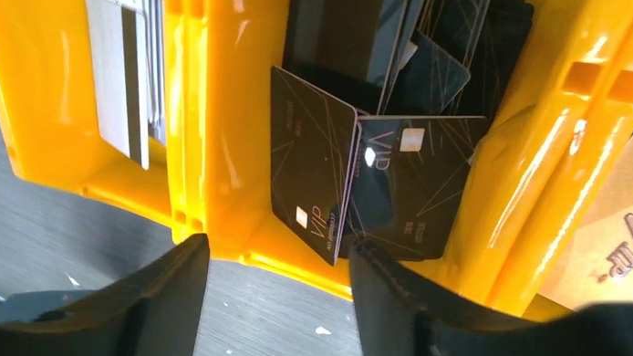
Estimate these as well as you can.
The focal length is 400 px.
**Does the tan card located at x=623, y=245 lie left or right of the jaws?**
right

